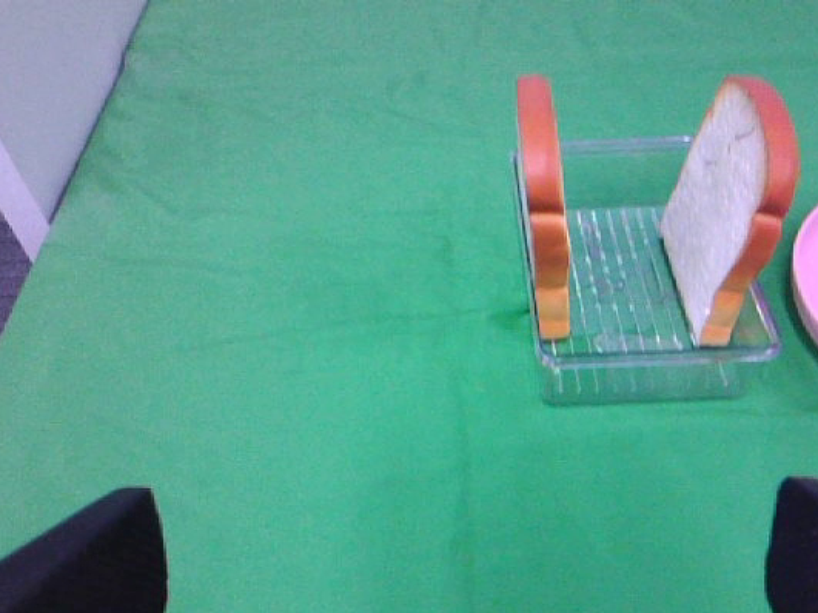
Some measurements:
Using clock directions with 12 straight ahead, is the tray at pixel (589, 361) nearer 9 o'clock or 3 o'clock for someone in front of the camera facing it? 9 o'clock
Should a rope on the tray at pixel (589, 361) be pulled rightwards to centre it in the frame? no
